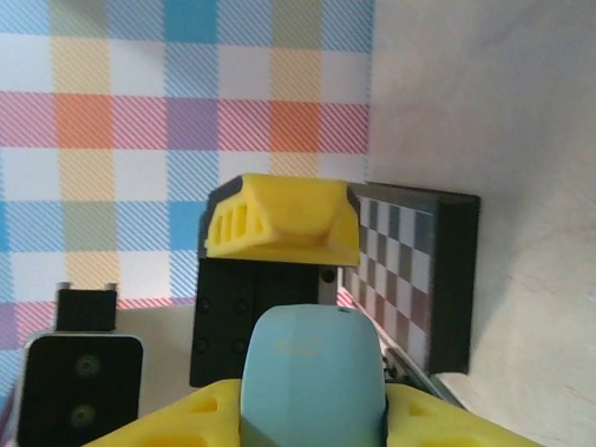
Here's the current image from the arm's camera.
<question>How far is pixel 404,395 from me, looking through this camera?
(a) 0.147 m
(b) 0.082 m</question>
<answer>(b)</answer>
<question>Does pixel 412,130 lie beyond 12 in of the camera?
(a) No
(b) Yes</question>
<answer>(b)</answer>
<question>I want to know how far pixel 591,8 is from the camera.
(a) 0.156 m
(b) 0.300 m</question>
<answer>(b)</answer>
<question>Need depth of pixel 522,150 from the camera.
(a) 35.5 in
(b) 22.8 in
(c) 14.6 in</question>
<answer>(c)</answer>
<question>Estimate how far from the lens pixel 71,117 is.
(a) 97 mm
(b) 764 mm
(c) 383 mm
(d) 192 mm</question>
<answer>(b)</answer>
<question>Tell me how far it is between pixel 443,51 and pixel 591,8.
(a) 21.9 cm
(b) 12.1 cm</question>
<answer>(a)</answer>
